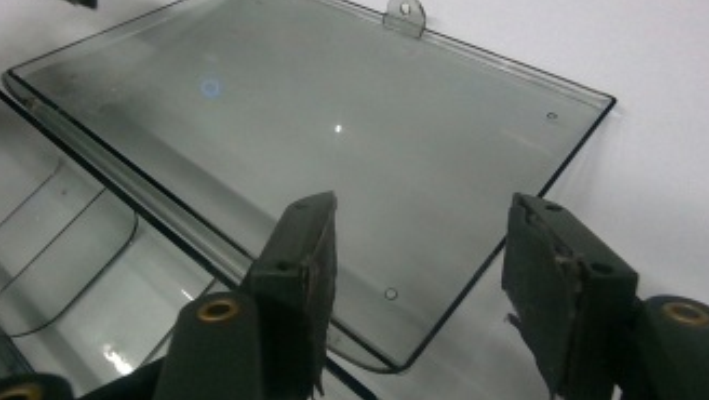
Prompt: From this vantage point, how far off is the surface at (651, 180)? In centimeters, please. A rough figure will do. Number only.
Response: 14

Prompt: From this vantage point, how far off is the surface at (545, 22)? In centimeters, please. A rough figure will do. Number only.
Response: 19

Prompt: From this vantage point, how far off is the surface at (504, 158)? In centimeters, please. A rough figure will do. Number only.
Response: 16

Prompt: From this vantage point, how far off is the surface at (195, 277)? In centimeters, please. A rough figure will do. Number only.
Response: 16

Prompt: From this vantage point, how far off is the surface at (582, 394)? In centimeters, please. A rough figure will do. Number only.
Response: 7

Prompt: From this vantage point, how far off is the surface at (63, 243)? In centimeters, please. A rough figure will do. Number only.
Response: 18

